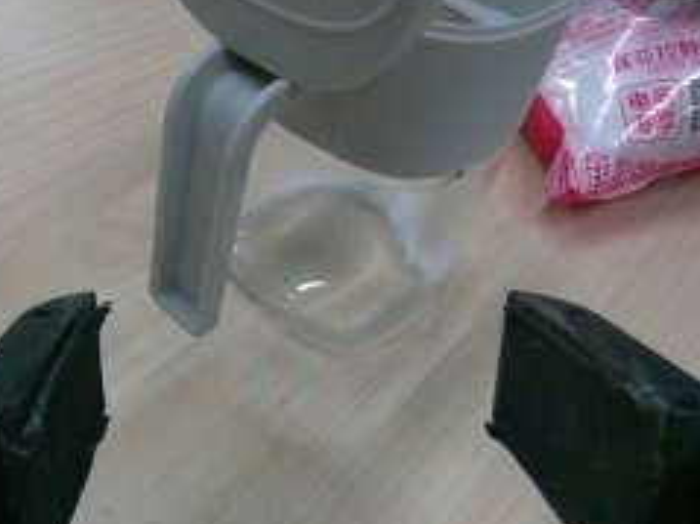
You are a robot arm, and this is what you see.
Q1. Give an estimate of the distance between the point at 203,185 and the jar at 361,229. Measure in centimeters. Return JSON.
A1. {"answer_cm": 11.1}

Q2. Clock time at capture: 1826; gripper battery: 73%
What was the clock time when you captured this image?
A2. The clock time at capture was 1826.

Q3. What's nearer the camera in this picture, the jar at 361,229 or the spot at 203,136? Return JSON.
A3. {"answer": "spot at 203,136"}

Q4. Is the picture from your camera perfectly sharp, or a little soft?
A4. The picture is a little soft, with fine details such as small print blurred.

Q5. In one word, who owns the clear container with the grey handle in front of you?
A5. I can't tell who owns it from a photo.

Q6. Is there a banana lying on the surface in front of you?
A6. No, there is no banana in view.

